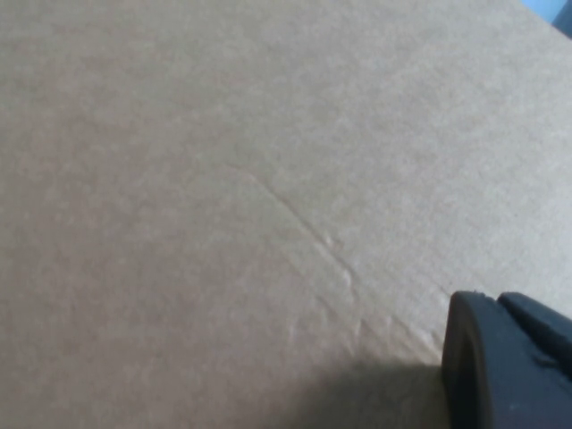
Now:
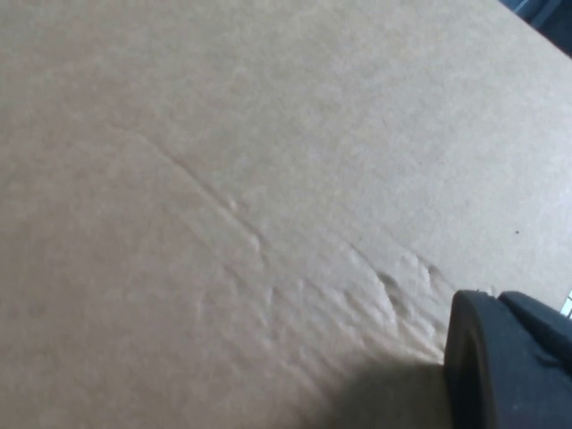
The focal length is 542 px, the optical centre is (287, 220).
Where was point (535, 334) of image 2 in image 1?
on the gripper
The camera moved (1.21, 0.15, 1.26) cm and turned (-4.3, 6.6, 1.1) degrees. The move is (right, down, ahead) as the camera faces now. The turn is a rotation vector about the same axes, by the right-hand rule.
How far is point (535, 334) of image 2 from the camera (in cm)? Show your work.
Match in image 1: it moves with the camera, so can't triangulate
Estimated depth ≈ 9.6 cm
